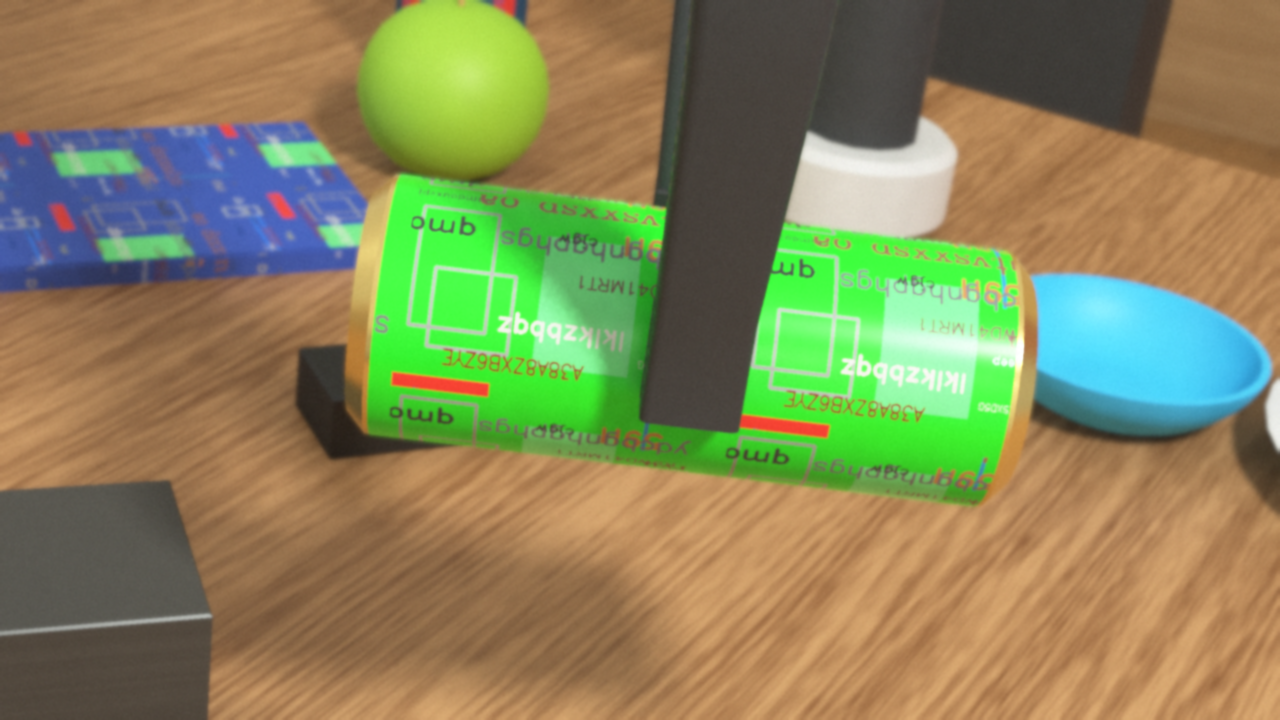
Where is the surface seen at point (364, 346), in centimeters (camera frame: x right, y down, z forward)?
(-5.3, -0.3, 41.8)

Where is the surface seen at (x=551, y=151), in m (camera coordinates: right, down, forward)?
(-0.038, -0.089, 0.933)

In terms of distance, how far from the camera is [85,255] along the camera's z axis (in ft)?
2.499

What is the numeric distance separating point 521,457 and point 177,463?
107 millimetres

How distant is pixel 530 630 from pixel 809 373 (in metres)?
0.208

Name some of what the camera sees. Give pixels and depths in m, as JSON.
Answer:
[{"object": "bowl", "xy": [1140, 357], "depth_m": 0.805}]

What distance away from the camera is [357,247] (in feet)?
2.620

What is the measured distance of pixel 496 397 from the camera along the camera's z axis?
1.385 ft

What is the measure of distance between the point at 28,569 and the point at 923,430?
8.17 inches

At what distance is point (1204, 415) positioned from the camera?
733 mm

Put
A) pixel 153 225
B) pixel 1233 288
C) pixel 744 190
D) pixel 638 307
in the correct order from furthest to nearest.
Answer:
1. pixel 1233 288
2. pixel 153 225
3. pixel 638 307
4. pixel 744 190

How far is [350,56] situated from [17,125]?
0.178m

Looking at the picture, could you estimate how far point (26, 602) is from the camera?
48.0cm

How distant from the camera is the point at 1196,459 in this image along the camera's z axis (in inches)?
29.51

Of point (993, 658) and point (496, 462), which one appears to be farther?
point (496, 462)

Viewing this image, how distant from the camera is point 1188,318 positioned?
80.4cm

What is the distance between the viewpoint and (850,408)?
1.384 ft

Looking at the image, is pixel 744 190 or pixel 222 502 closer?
pixel 744 190
